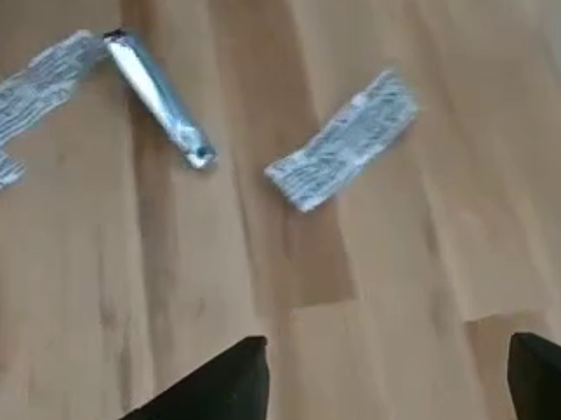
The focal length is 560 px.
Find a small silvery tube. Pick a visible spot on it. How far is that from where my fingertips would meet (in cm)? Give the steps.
Where the fingertips would meet: at (400, 353), depth ≈ 10.9 cm
Small silvery tube: at (131, 56), depth ≈ 26.0 cm
Ahead = object depth - fingertip depth = 26.0 - 10.9 = 15.1 cm
Right of the fingertips ≈ -11.0 cm
Down from the fingertips ≈ -11.2 cm
Straight-line distance = √(ahead² + right² + down²) = √(15.1² + (-11.0)² + (-11.2)²) = 21.8 cm
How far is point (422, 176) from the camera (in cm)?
27.2
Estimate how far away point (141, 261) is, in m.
0.239
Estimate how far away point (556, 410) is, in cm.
8.7
